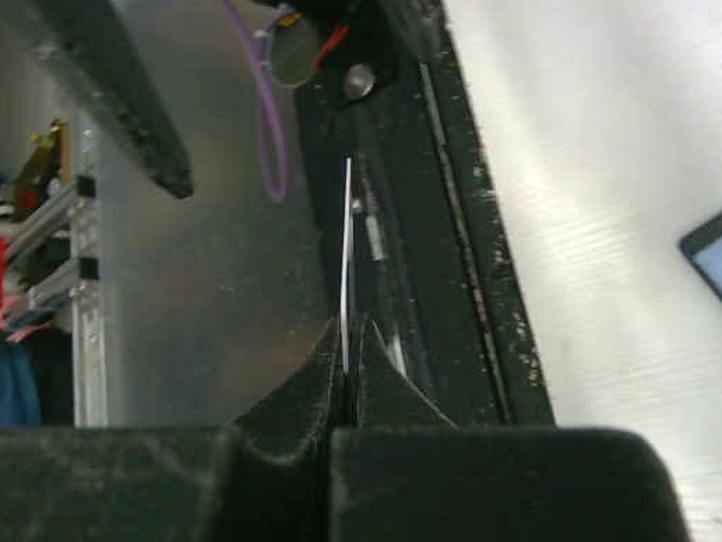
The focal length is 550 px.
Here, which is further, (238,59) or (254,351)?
(238,59)

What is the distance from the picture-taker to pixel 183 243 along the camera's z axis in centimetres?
59.0

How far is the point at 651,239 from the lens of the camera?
0.29 meters

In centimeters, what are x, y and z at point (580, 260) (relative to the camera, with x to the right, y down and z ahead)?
(12.7, -0.6, 31.4)

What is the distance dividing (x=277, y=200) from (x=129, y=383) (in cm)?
30.4

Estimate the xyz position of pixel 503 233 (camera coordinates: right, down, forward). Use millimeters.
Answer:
(92, -24, 350)

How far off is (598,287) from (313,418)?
0.871 ft

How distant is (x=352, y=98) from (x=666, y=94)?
23.3 cm

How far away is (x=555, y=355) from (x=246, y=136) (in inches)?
14.27

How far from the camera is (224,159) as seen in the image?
21.88 inches

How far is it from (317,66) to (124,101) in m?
0.39

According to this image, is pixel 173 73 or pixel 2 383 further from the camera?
pixel 2 383

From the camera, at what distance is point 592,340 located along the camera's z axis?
1.001 ft

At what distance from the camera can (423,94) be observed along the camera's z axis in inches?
15.80

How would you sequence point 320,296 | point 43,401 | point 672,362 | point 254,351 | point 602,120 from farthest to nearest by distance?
1. point 43,401
2. point 254,351
3. point 320,296
4. point 602,120
5. point 672,362

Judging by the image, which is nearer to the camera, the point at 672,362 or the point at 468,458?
the point at 468,458

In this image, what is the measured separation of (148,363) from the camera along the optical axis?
2.007 feet

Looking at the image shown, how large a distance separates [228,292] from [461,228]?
0.26 metres

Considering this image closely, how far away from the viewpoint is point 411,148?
403 mm

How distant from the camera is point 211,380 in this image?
53.3cm

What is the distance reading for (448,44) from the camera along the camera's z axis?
39.1cm

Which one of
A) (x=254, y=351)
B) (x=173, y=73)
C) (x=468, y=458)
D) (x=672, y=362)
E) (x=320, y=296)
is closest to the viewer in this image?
(x=468, y=458)

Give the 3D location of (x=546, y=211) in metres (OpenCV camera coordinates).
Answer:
(0.113, -0.036, 0.330)
